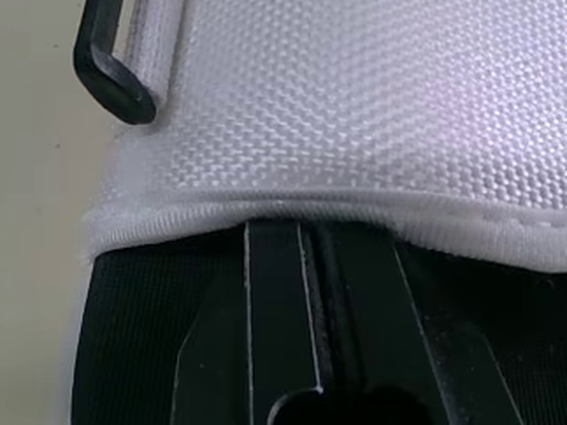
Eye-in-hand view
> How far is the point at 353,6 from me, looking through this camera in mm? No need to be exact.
About 88 mm.
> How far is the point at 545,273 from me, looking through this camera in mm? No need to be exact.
About 88 mm.
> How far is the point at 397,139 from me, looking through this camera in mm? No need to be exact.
About 79 mm.
